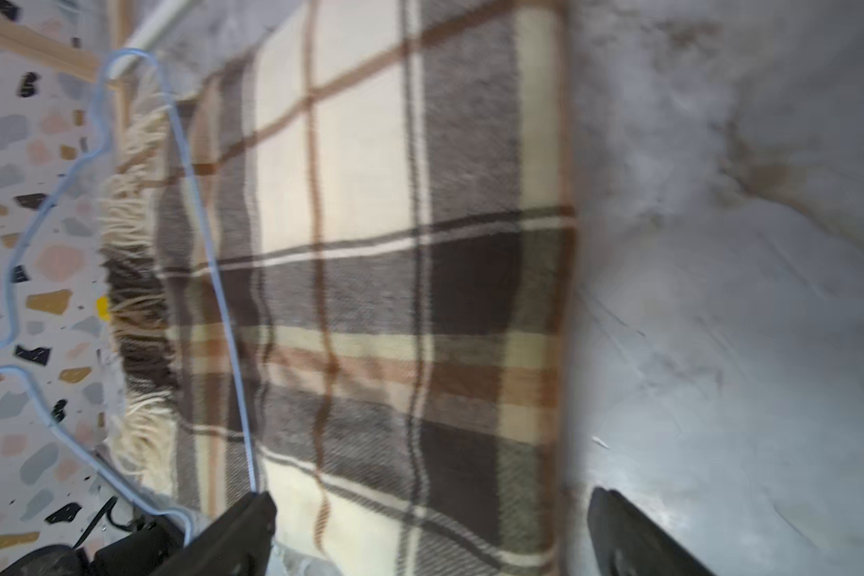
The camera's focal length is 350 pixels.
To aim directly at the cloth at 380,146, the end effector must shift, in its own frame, up.
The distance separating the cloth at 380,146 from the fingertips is 154mm.
